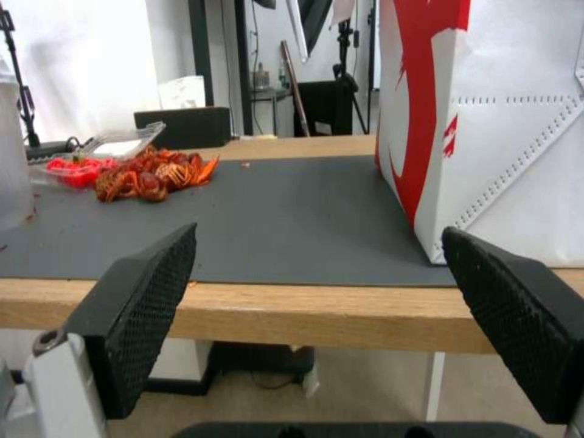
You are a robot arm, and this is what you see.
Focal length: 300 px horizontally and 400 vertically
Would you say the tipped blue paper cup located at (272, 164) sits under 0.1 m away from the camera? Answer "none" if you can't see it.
none
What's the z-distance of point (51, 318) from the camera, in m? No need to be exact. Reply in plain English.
Depth: 0.24 m.
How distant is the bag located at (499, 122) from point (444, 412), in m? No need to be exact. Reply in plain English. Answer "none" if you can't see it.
Somewhere around 1.10 m.
